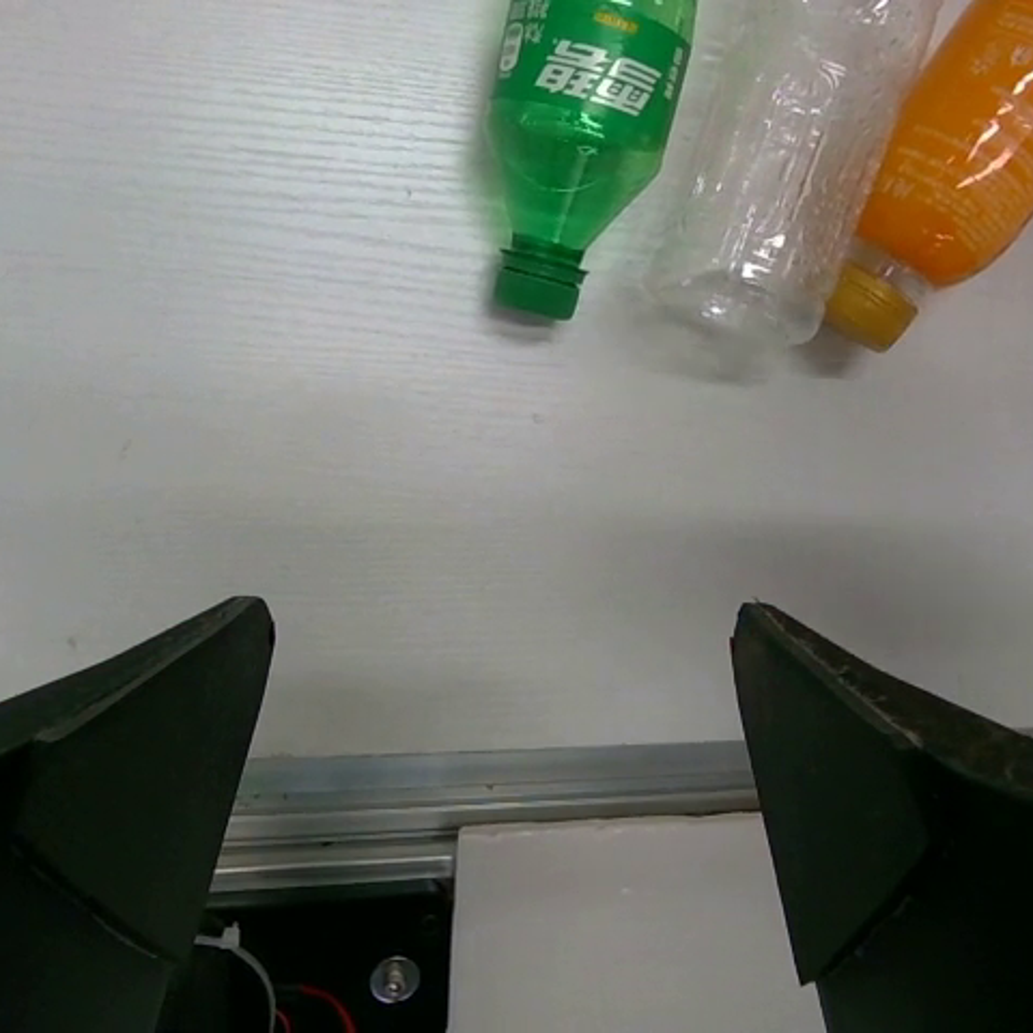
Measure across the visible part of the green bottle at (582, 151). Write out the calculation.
Physical span ≈ 5.6 cm
Endpoints: (489, 134), (658, 166)
Apparent span = √((658 - 489)² + (166 - 134)²) = 172 px
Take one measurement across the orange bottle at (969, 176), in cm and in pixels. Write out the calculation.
Physical span ≈ 5.6 cm
Endpoints: (899, 123), (1027, 221)
Apparent span = √((1027 - 899)² + (221 - 123)²) = 161 px
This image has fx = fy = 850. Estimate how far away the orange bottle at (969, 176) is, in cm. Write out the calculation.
Depth = focal length × physical span / apparent span = 850 × 5.6 / 161 = 29.6 cm
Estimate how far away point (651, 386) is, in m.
0.328
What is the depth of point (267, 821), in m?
0.325
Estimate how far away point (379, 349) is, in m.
0.305
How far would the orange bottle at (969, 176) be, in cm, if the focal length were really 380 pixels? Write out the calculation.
Depth = focal length × physical span / apparent span = 380 × 5.6 / 161 = 13.2 cm
